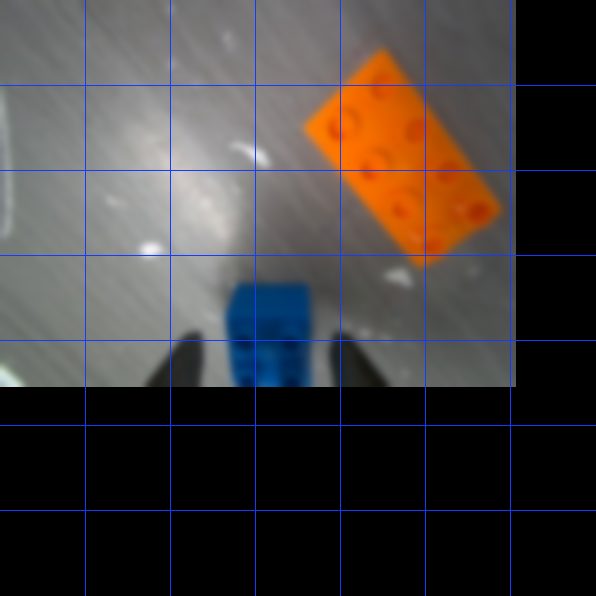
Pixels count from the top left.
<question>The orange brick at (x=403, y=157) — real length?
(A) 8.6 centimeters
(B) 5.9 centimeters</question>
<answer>(B) 5.9 centimeters</answer>
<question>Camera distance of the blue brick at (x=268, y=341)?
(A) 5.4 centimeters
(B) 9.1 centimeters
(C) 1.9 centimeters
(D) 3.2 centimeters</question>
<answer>(B) 9.1 centimeters</answer>
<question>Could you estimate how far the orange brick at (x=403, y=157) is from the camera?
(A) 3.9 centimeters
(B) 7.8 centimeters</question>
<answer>(B) 7.8 centimeters</answer>
